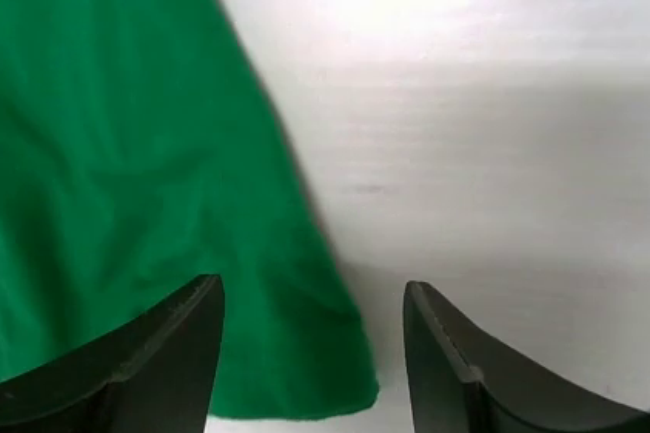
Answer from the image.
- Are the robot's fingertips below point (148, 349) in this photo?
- No.
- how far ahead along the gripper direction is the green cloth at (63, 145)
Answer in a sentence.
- Ignoring sideways offset, the green cloth at (63, 145) is ahead of the fingertips along the tool axis by 0.060 m.
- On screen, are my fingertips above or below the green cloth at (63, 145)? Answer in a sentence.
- The fingertips appear below the green cloth at (63, 145) in the 2D image.
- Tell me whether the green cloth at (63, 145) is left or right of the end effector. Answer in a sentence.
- The lateral correction needed for the green cloth at (63, 145) is to the left.
